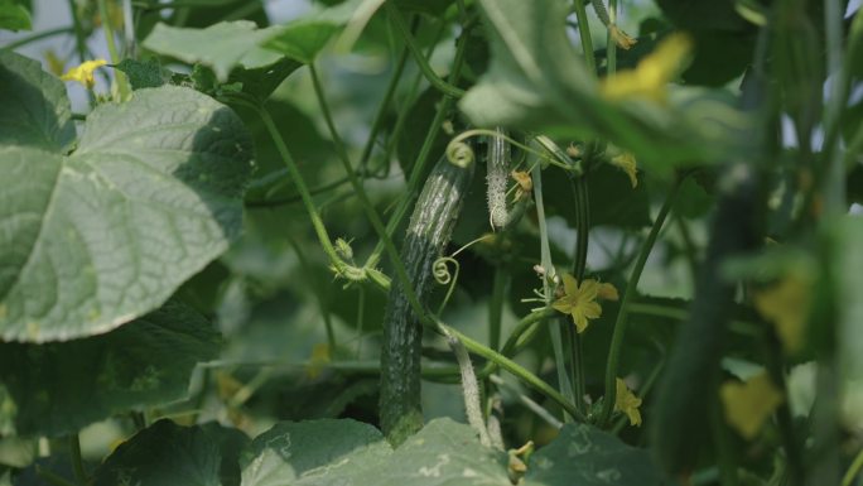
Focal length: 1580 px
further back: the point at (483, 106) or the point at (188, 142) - The point at (188, 142)
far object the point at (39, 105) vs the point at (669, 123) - The point at (39, 105)
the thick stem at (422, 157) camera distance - 1.44 m
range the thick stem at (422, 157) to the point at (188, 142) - 0.25 m
